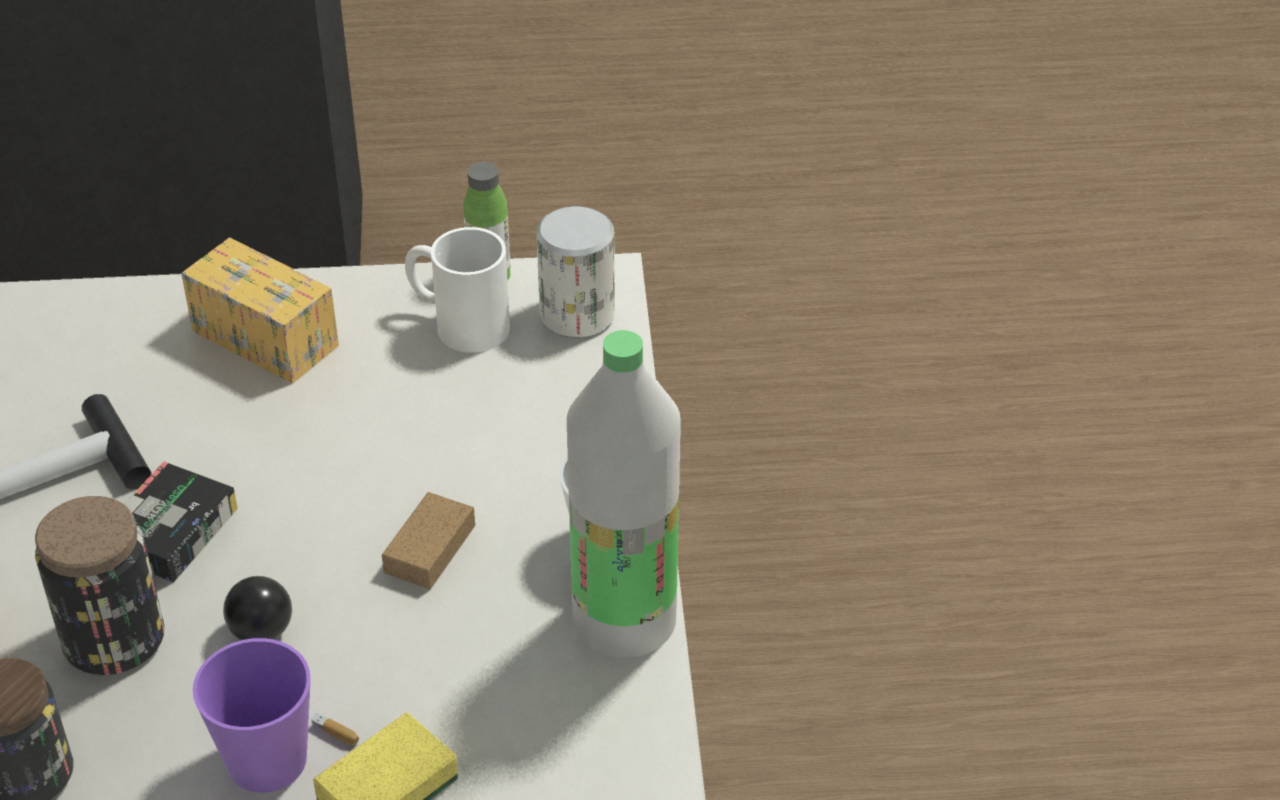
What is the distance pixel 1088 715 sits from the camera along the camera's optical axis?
2836mm

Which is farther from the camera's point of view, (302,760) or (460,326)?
(460,326)

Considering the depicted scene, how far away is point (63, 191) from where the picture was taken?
3.132 meters

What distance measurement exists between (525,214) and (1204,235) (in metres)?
1.186

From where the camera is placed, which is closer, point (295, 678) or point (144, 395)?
point (295, 678)

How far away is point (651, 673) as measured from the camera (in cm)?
170.8

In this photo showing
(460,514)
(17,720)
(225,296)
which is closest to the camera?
(17,720)

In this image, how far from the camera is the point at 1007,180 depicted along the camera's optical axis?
371.3cm

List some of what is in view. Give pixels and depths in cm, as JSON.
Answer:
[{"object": "bottle", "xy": [623, 504], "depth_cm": 159.4}, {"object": "can", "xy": [576, 271], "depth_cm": 194.8}]

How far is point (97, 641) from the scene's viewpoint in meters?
1.669

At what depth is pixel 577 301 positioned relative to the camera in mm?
1974

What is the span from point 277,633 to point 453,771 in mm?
203

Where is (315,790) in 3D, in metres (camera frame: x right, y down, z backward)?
(-0.251, 0.302, -1.601)

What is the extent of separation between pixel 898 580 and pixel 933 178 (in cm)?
97.6

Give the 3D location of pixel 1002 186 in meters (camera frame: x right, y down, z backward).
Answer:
(0.649, -0.382, -3.700)

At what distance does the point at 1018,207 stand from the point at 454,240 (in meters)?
1.886

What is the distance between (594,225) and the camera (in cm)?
196.2

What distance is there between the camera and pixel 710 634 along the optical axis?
9.645 feet
